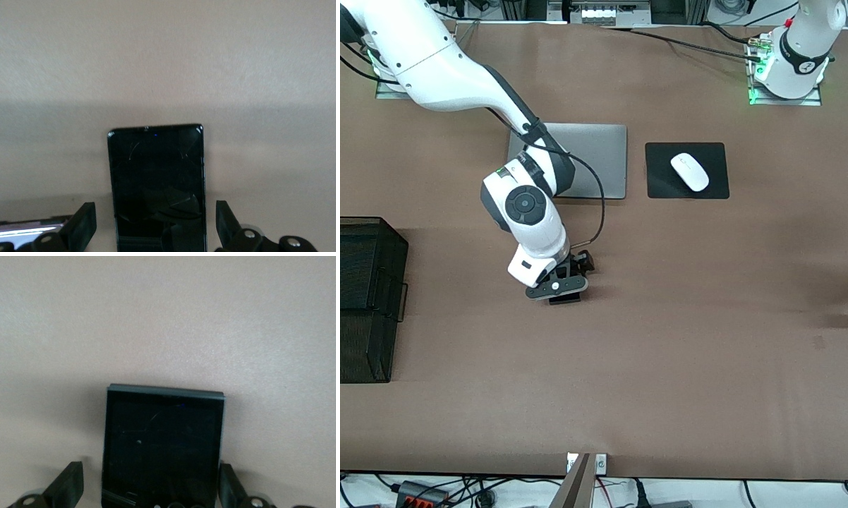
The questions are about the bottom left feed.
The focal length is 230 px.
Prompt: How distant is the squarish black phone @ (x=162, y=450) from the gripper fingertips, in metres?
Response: Approx. 0.035 metres.

